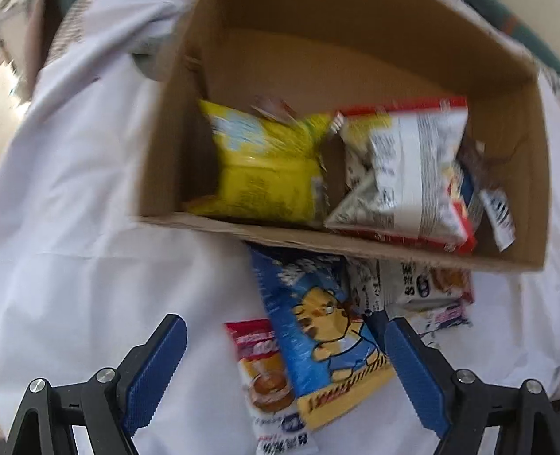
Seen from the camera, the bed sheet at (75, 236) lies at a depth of 15.8cm.
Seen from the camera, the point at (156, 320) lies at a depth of 15.3cm.
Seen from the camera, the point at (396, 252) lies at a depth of 12.6cm.
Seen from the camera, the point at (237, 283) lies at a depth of 17.4cm.
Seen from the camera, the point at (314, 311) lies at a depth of 14.1cm.
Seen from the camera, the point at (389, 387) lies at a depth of 16.4cm.
